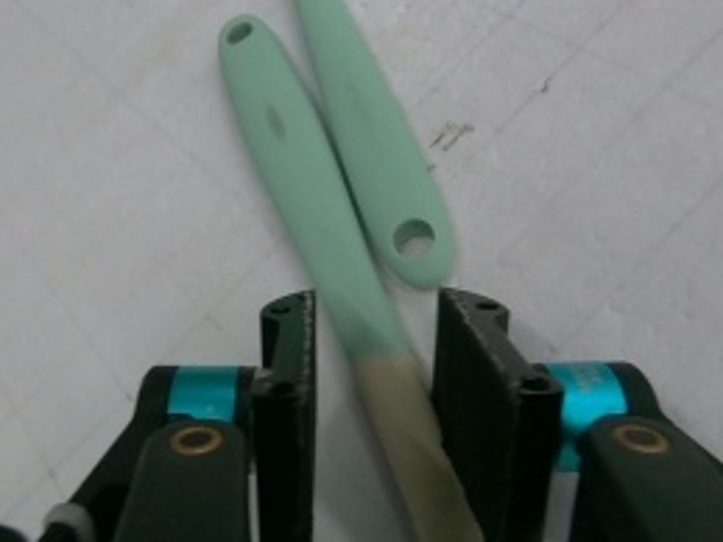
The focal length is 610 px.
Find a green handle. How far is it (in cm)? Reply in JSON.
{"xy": [394, 188], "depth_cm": 12.4}
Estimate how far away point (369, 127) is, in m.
0.13
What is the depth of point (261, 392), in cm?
7.0
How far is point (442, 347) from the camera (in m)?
0.09
